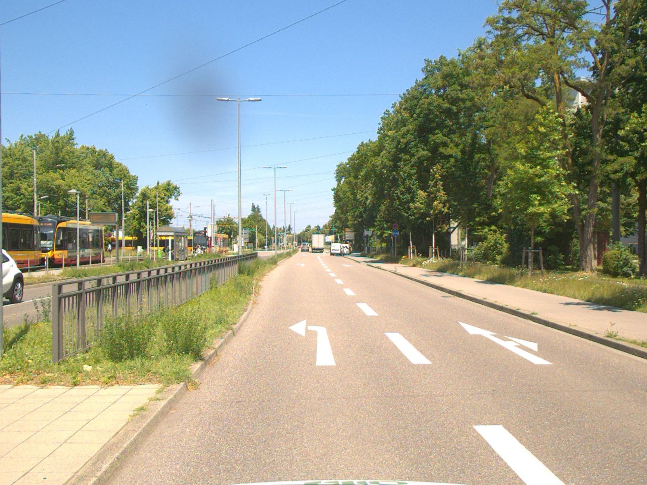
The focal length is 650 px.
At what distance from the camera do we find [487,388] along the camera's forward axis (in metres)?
7.16

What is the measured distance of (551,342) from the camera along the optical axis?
1065 cm

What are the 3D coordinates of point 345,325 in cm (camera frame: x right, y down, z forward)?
(43, 153, 1252)

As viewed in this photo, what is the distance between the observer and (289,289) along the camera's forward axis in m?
22.8

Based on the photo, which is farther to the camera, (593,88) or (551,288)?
(593,88)

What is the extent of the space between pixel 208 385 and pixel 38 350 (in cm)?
257

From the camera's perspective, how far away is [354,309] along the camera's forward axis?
15.9 meters

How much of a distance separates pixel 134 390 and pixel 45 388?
35.7 inches

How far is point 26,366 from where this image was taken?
729 cm

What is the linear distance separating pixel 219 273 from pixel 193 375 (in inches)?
556

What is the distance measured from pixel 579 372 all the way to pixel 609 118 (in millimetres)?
25694

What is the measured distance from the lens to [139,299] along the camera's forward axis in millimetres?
10895

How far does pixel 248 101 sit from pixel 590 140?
17049 mm

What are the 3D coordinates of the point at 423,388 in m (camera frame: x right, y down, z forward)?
(1.09, 1.52, 7.15)

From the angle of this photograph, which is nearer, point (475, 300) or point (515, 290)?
point (475, 300)

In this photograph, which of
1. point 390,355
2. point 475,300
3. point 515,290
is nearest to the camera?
point 390,355

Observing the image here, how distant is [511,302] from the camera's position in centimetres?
1661

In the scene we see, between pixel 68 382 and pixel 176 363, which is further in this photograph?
pixel 176 363

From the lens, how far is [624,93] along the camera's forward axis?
30.7m

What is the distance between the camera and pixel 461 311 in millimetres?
15805

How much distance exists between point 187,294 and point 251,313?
179cm

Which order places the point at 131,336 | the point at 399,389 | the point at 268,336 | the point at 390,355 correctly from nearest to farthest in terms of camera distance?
1. the point at 399,389
2. the point at 131,336
3. the point at 390,355
4. the point at 268,336

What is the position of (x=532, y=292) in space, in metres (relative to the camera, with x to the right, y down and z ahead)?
(6.31, 1.43, 19.71)
